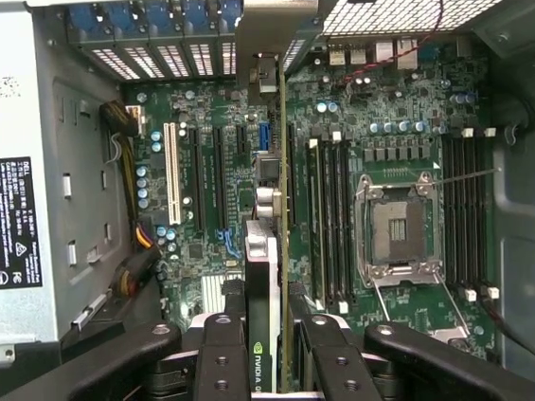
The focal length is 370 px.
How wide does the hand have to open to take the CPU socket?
7.7 cm.
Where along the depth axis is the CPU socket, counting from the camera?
33.5 cm.
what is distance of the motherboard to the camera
33.4 cm.
